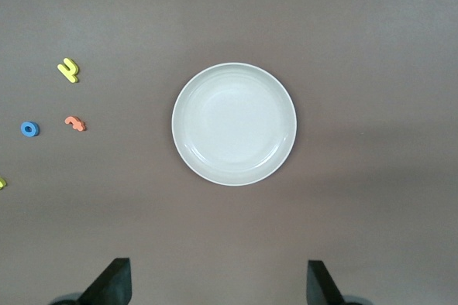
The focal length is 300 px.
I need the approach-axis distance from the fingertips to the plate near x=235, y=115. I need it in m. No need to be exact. It's 0.34 metres.
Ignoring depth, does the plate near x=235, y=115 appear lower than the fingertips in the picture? No.
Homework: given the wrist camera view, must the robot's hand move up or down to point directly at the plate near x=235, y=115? It's up.
